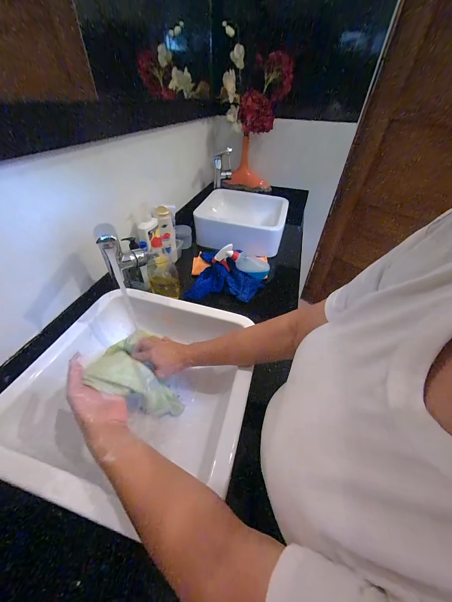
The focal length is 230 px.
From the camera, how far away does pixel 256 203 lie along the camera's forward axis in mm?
1139

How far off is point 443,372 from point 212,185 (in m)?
1.315

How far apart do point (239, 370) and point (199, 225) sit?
707mm

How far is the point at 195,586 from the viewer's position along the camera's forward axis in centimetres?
21.0

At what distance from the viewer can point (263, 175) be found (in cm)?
128.5

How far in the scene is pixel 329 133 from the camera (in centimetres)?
116.0

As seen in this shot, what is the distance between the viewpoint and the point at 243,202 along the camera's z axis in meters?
1.149

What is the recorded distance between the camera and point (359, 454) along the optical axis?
0.532ft

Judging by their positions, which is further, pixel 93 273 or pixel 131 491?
pixel 93 273

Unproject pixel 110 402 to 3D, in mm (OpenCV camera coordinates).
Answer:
(-187, 164, 370)

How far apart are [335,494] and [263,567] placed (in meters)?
0.147

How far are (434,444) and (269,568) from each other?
8.23 inches

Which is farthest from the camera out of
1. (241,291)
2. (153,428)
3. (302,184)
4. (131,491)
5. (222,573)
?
(302,184)

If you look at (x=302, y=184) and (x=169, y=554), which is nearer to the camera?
(x=169, y=554)

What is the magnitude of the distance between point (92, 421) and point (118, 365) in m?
0.100

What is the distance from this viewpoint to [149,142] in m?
1.003

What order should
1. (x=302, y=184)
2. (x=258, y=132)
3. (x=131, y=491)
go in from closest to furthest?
(x=131, y=491) → (x=258, y=132) → (x=302, y=184)

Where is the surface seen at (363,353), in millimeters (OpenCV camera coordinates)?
(128, 49, 212)

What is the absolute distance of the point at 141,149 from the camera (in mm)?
1049

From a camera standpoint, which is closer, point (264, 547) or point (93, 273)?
point (264, 547)

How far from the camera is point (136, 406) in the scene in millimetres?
473

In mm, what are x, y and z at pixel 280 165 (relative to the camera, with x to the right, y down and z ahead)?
(297, -743, 1243)

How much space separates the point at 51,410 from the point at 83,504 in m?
0.223
